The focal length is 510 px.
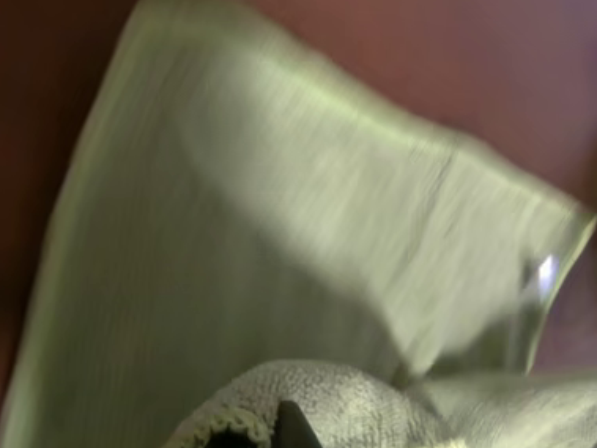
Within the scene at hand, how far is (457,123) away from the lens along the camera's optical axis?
23.2cm

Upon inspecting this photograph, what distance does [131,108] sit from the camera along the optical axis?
11.5cm

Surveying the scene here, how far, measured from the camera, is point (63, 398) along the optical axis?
0.109m

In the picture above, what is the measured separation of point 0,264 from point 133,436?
0.054m

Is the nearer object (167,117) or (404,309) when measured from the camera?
(167,117)

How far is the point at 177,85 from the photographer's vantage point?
123 millimetres

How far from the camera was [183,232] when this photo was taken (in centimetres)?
12.8

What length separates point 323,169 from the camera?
0.541 ft

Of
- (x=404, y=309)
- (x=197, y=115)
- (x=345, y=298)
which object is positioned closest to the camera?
(x=197, y=115)

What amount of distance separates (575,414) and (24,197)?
0.834 feet

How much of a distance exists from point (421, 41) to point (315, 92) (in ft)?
0.223

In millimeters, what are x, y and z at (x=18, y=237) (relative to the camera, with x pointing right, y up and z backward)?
(-59, -3, -102)

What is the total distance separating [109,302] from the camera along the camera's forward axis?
11.5cm

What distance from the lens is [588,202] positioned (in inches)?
15.12

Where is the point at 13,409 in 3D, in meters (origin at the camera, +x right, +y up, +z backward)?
(-0.061, -0.039, -0.102)

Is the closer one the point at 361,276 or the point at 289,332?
the point at 289,332

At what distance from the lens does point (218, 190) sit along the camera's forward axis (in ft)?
0.442

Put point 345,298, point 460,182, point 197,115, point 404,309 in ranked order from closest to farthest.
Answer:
point 197,115, point 345,298, point 404,309, point 460,182

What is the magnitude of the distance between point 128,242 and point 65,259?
15 millimetres

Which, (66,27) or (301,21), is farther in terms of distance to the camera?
(301,21)

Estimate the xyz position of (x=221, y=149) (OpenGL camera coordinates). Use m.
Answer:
(-0.021, 0.020, -0.134)

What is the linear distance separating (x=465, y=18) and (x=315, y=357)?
0.156 metres

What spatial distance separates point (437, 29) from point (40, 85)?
16.0cm
